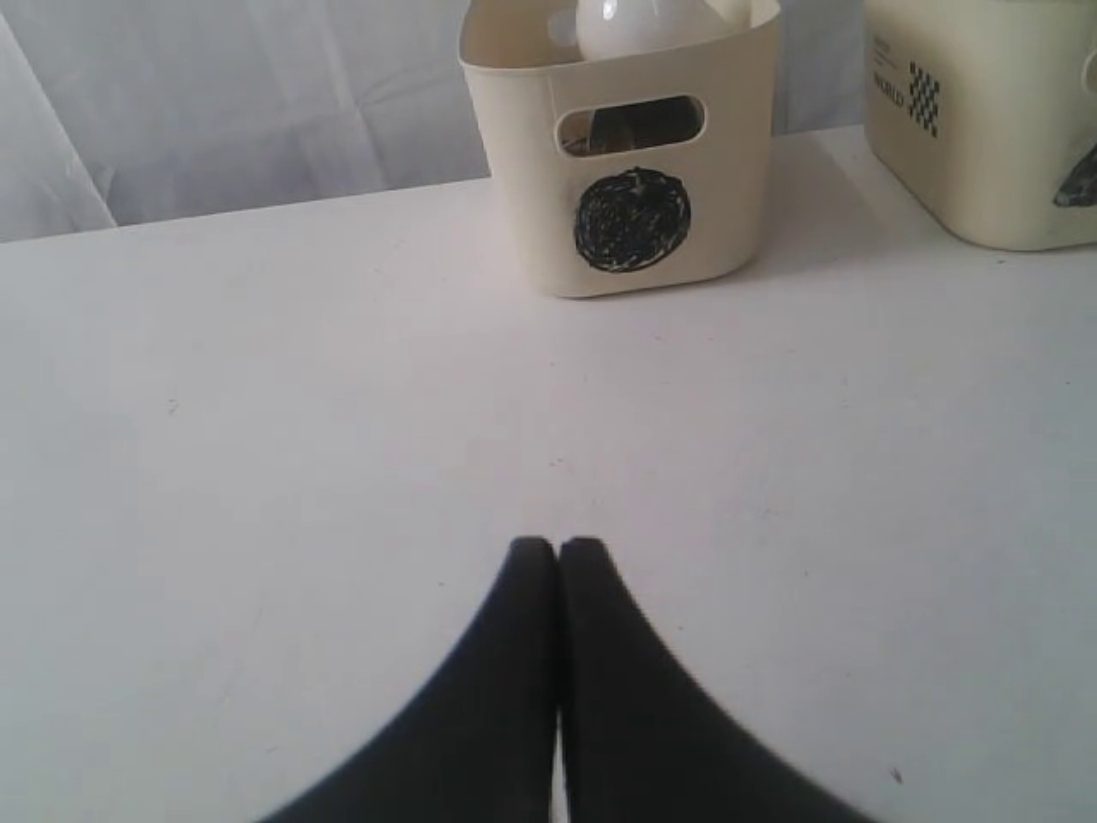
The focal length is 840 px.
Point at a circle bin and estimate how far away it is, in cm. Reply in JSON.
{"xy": [629, 162], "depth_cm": 45.1}
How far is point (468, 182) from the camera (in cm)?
70.9
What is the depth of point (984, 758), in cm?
25.3
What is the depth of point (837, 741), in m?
0.263
